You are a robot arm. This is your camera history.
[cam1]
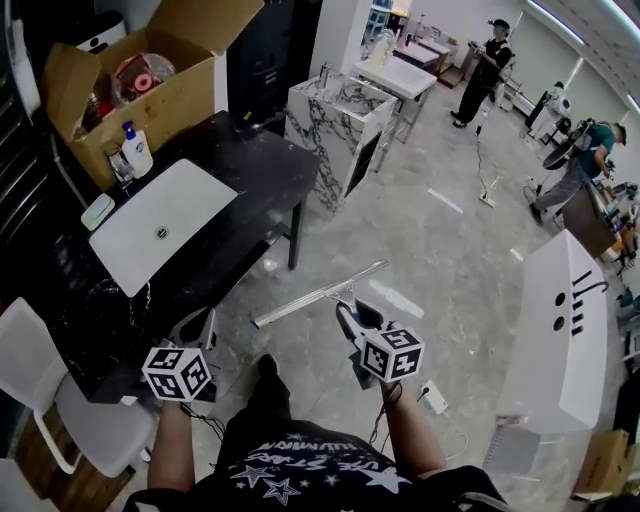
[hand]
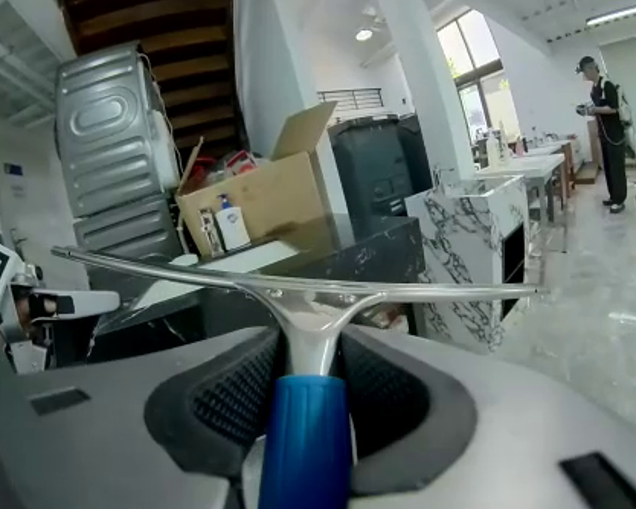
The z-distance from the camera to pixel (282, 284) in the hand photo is 13.6 cm.
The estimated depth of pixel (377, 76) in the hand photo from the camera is 384.4 cm.
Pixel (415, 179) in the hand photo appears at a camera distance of 158.8 cm.
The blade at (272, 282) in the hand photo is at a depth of 13.6 cm.
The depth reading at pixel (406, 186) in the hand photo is 154.8 cm.
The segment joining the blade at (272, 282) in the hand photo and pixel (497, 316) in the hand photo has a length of 121.9 cm.
